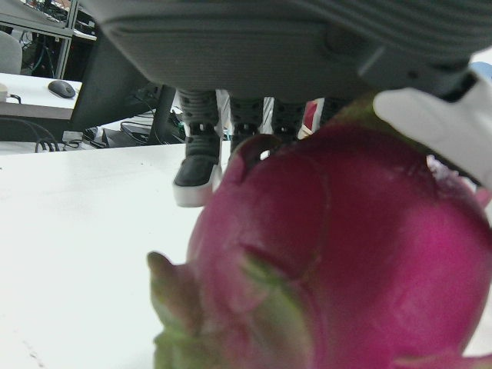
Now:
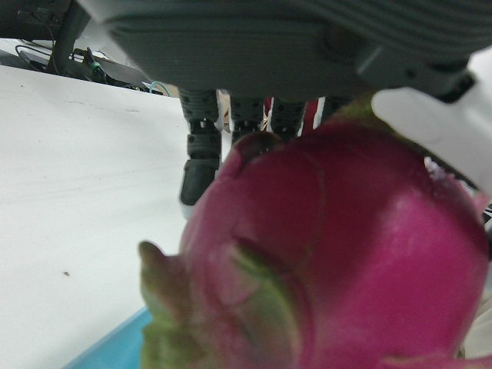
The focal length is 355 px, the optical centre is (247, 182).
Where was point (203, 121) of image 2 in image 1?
moved
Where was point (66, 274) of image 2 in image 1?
hidden
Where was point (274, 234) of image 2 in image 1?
moved
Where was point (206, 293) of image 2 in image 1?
moved
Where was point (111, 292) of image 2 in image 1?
hidden
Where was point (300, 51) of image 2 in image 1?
on the gripper
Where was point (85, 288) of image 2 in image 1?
hidden
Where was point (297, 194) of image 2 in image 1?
moved
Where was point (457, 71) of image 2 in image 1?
on the gripper
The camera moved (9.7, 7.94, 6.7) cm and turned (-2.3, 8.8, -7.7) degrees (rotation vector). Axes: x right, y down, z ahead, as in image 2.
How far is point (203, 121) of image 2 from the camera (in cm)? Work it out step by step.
In image 1: it moved, so can't triangulate
Estimated depth ~ 16.2 cm
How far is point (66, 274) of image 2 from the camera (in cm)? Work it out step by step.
In image 1: hidden, so can't triangulate
Estimated depth ~ 42.5 cm
